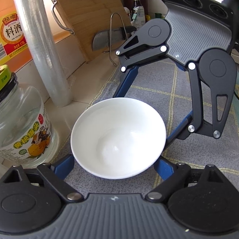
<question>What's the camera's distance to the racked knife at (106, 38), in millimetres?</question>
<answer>320 mm</answer>
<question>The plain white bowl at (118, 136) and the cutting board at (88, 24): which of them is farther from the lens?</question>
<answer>the cutting board</answer>
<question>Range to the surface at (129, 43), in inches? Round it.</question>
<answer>6 in</answer>
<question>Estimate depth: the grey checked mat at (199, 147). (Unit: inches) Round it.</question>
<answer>7 in</answer>
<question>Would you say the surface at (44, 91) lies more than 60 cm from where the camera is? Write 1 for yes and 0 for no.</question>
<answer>0</answer>
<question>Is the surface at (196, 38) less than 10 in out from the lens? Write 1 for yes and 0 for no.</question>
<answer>1</answer>
